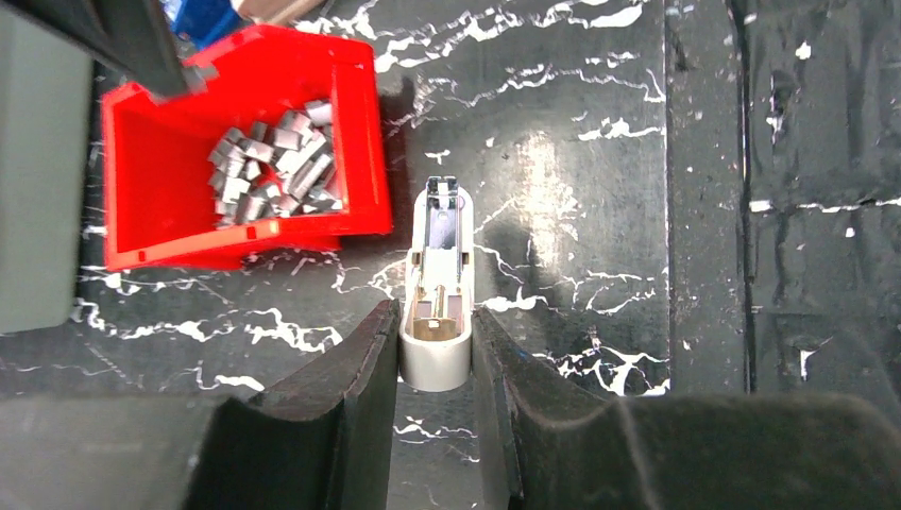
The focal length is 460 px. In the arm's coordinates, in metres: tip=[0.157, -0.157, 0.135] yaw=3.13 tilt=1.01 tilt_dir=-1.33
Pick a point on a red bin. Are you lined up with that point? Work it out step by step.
Red bin: at (283, 66)
Where the gripper would land if lowered vertically: (434, 313)
Gap right in the image ≈ -0.132 m
Gap up in the image ≈ 0.147 m
Image right, in the arm's axes = (cos(yaw), sin(yaw)) = (cos(3.13), sin(3.13)) = (-1.000, 0.012)
Image up, in the arm's axes = (-sin(yaw), cos(yaw)) = (-0.012, -1.000)
Move = gap right × image right + gap up × image up = -0.132 × (-1.000, 0.012) + 0.147 × (-0.012, -1.000) = (0.130, -0.149) m
New position = tip + move = (0.157, -0.157) + (0.130, -0.149) = (0.287, -0.306) m
Distance to move = √(0.130² + (-0.149)²) = 0.198 m
Lined up (within 0.02 m)? 0.198 ≥ 0.02, so no
